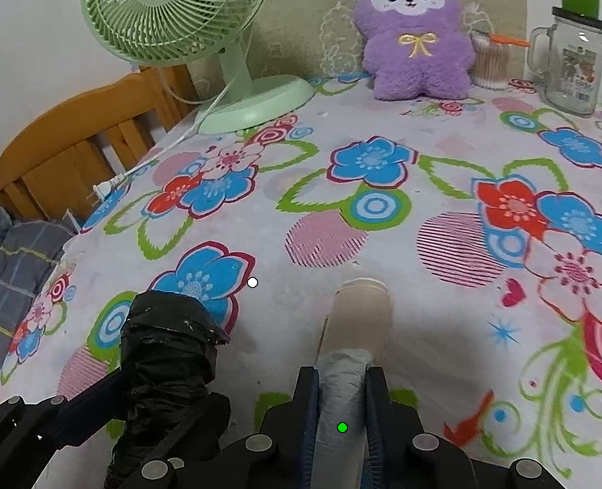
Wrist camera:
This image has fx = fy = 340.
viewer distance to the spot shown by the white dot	21 centimeters.
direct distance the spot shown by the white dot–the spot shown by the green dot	12 centimeters.
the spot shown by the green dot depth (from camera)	10 centimeters.
